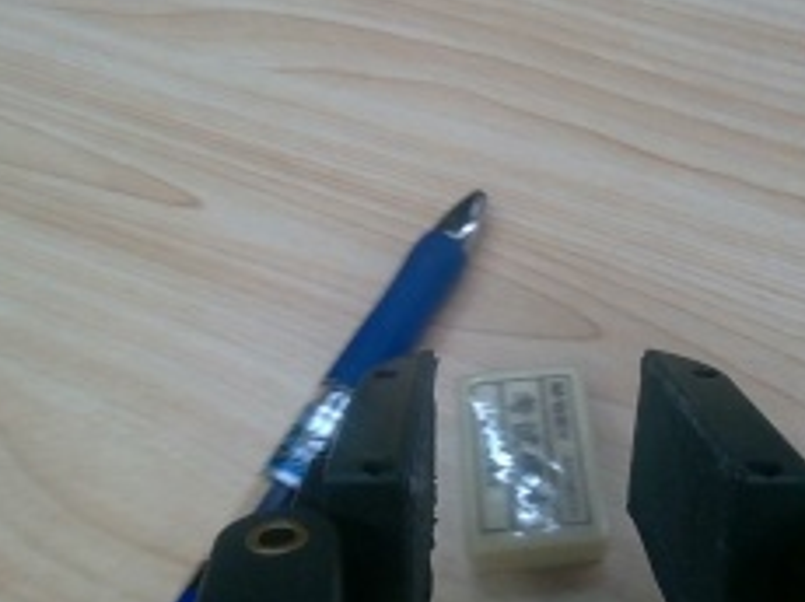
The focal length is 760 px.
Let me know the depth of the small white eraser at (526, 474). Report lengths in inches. 4.9
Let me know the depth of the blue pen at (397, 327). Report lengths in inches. 5.8
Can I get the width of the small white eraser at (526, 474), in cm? 1.9
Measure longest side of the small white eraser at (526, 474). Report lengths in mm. 33
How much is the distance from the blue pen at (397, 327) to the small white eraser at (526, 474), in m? 0.041
